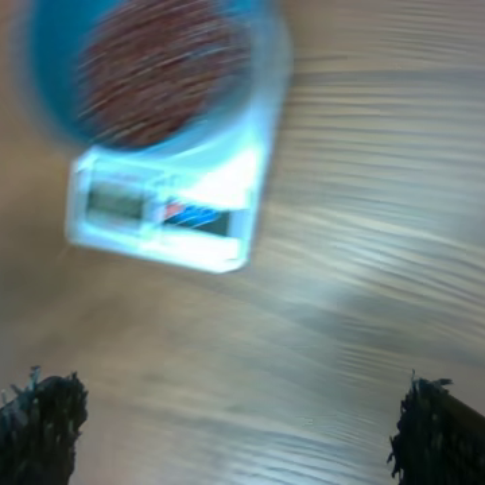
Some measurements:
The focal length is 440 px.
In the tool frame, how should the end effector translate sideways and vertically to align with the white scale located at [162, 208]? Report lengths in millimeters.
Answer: The in-plane displacement from the gripper axis to the white scale located at [162, 208] amounts to 69 millimeters left and 49 millimeters down.
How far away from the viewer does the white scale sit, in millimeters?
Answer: The camera sees the white scale at a depth of 345 millimeters.
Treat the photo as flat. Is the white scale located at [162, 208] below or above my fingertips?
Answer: The white scale located at [162, 208] appears above the fingertips in the photo.
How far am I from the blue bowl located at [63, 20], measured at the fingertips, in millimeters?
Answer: The Euclidean distance from the gripper fingertips to the blue bowl is 317 millimeters.
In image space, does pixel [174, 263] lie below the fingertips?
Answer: No.
